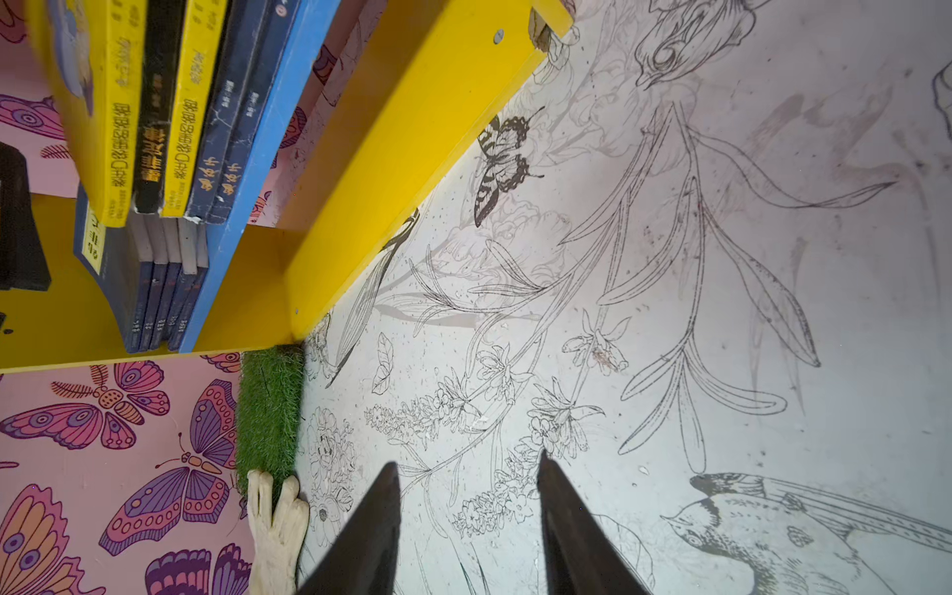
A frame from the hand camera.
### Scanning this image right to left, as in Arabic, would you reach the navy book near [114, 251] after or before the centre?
After.

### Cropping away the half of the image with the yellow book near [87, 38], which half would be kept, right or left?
Right.

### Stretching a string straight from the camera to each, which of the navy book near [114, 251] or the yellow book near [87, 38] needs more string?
The navy book.

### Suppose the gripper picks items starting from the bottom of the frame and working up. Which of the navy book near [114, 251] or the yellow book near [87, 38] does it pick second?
The yellow book.

